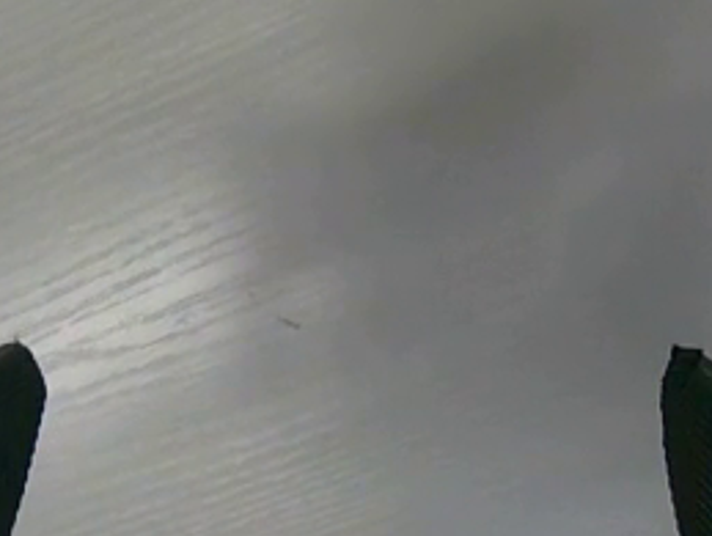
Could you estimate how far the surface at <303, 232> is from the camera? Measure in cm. Depth: 26 cm.
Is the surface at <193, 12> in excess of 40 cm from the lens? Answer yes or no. no
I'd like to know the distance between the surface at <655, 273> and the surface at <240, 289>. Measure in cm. About 10 cm.
